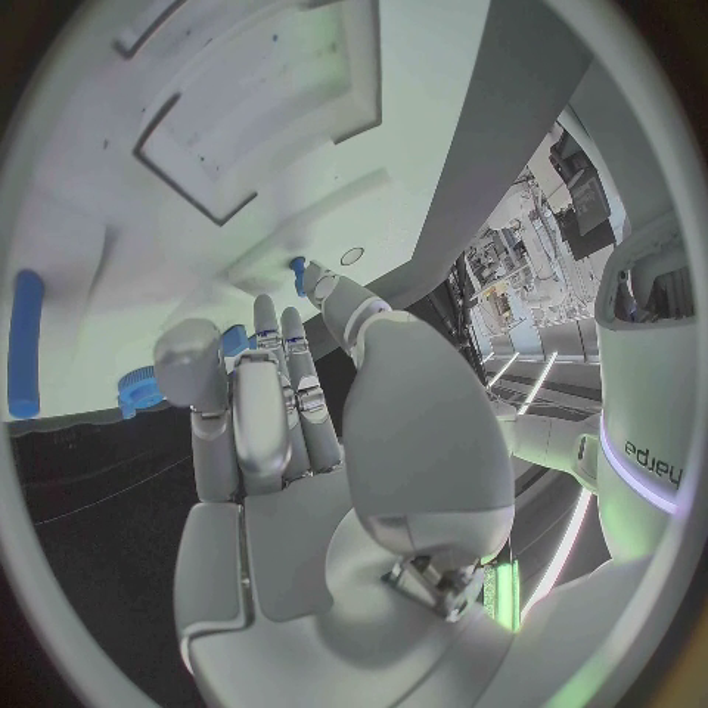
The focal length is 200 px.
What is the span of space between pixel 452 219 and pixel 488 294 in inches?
142.58

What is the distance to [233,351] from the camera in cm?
15.9

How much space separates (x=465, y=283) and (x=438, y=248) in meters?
0.391

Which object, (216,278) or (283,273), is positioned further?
(283,273)

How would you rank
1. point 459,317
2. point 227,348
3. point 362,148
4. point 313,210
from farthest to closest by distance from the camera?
point 459,317, point 227,348, point 313,210, point 362,148

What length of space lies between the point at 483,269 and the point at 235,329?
4222mm

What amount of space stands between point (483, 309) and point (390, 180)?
3.864 meters

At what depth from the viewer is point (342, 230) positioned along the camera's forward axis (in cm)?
12.9

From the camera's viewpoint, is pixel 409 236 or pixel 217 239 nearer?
pixel 217 239

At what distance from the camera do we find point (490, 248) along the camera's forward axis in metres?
2.904

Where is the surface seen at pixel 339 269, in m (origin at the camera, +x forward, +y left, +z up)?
(0.176, 0.007, 0.061)

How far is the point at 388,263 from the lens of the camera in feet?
0.769

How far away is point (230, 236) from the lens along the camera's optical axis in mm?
86

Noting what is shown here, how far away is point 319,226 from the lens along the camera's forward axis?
113mm

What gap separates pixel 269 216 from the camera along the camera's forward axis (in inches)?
3.46

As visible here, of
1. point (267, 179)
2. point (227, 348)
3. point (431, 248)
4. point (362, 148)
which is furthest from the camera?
point (431, 248)

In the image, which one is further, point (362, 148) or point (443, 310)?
point (443, 310)

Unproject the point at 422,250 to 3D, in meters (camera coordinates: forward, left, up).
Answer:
(0.253, -0.105, 0.115)

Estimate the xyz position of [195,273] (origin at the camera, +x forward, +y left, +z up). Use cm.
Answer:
(9.1, 8.7, 3.6)

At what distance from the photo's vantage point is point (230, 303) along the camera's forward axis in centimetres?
13.2

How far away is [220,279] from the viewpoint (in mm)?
107

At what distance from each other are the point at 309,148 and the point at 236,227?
5.4 cm

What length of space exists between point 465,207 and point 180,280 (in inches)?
10.98
